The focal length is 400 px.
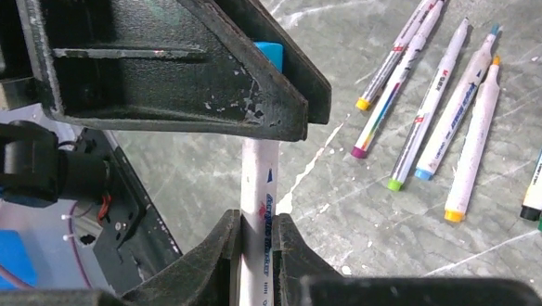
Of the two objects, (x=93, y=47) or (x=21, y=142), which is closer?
(x=93, y=47)

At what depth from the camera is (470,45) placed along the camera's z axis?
0.923 ft

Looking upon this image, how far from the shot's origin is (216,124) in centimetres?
13.1

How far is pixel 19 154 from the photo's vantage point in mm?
428

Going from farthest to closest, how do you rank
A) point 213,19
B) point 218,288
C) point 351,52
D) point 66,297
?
point 351,52
point 213,19
point 218,288
point 66,297

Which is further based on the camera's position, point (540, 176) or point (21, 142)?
point (21, 142)

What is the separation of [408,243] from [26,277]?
0.60 m

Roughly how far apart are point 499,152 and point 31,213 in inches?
27.91

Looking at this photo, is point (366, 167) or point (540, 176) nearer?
point (540, 176)

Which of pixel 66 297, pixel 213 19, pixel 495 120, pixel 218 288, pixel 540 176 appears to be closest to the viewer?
pixel 66 297

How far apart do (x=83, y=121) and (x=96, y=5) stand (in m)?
0.04

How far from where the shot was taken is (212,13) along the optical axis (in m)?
0.12

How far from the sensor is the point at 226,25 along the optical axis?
0.387 ft

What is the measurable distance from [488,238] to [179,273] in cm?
23.1

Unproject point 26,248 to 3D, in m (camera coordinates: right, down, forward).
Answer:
(-0.412, 0.161, 0.673)

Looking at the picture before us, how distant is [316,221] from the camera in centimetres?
33.4

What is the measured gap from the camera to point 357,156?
312mm

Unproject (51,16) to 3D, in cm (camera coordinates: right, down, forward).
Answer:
(-6.7, -4.1, 12.4)

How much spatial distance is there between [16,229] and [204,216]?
0.49 m

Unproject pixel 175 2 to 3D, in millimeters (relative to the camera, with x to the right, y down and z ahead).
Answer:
(-28, -45, 122)

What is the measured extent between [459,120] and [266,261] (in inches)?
7.45

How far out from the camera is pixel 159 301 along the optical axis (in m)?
0.07

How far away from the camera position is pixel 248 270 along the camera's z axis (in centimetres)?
14.9
